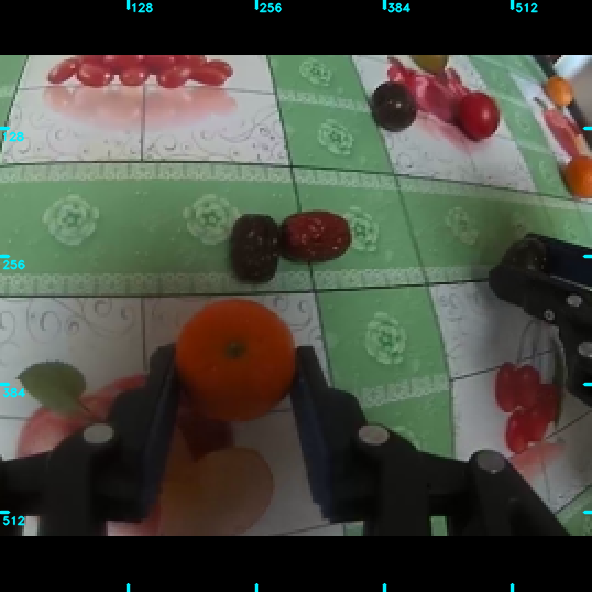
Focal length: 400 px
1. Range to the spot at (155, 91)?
about 16.6 cm
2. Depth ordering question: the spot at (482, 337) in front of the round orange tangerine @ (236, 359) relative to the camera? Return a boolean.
false
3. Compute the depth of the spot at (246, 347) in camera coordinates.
about 10.3 cm
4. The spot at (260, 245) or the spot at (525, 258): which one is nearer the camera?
the spot at (260, 245)
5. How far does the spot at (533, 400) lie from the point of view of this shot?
about 18.7 cm
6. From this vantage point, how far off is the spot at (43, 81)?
about 14.7 cm
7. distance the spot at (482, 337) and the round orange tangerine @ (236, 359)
about 13.8 cm
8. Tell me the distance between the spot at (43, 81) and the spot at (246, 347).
about 16.7 cm
